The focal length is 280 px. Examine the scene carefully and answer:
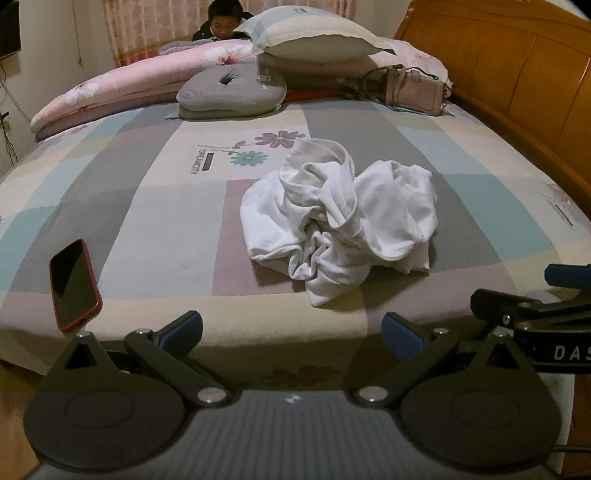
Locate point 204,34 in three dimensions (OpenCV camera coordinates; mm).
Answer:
(-476, -1163, 1102)

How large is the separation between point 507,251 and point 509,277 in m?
0.055

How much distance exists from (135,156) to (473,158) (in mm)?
828

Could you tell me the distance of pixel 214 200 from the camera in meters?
0.422

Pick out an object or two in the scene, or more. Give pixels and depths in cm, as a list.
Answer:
- crumpled garment (338,221): 25.4 cm
- pink handbag (410,90): 74.7 cm
- checked bedsheet (159,221): 38.9 cm
- striped pillow (314,37): 61.5 cm
- person (221,22): 102.9 cm
- grey cushion (232,90): 65.7 cm

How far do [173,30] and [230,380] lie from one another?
2667 mm

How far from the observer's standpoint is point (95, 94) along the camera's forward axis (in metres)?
0.767

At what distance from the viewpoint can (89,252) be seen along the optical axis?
34.5cm

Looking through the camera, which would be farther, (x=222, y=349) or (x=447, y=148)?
(x=447, y=148)

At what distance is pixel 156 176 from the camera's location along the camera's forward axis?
47.9 centimetres

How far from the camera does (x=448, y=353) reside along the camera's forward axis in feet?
0.252

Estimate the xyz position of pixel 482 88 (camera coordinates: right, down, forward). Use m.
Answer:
(0.769, -0.647, 0.768)

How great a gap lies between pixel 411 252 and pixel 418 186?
0.288 ft

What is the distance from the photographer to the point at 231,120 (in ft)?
2.195

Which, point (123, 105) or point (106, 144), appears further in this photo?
point (123, 105)

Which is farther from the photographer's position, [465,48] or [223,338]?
[465,48]

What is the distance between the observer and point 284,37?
1.984 ft

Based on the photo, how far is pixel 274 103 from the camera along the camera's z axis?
26.89 inches
